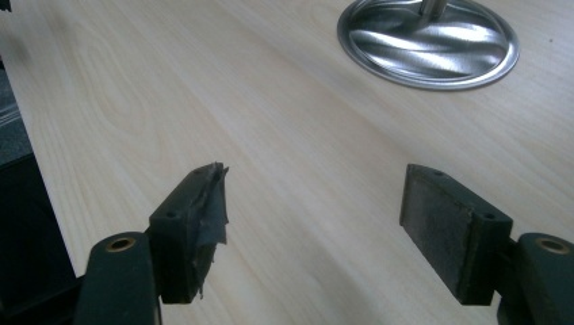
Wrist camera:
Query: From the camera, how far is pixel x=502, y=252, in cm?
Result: Somewhere near 6.7 centimeters.
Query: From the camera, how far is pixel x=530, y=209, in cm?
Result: Somewhere near 16.4 centimeters.
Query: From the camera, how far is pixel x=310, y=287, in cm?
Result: Somewhere near 14.4 centimeters.
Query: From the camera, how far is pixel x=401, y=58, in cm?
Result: Somewhere near 23.3 centimeters.
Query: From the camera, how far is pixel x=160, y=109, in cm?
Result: Somewhere near 21.4 centimeters.
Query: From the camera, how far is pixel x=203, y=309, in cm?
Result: Somewhere near 14.0 centimeters.
